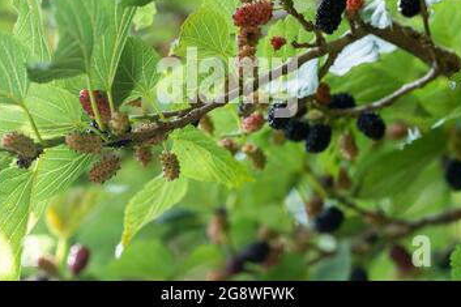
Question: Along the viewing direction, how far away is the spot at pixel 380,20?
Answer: 74.7 centimeters

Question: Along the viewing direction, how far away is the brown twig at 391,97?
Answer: 80.6 centimeters

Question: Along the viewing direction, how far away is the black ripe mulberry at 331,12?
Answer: 67.8 centimeters

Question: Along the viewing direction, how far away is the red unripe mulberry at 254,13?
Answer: 67.8 centimeters

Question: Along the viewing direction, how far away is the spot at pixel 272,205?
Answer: 105.0 centimeters

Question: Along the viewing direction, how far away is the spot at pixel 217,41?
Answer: 71.9 centimeters

